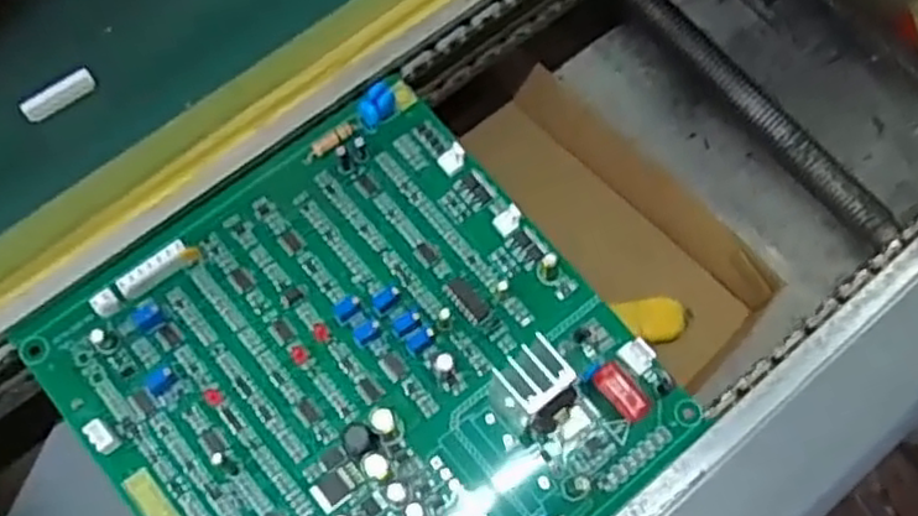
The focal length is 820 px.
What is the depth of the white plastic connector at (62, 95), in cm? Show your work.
Edges: (24, 116), (93, 76)
Real size ≈ 3.0 cm
Size in the image = sqrt((93 - 24)^2 + (116 - 76)^2) = 80 px
Depth = focal length * real size / size in the image = 820 * 3.0 / 80 = 30.8 cm
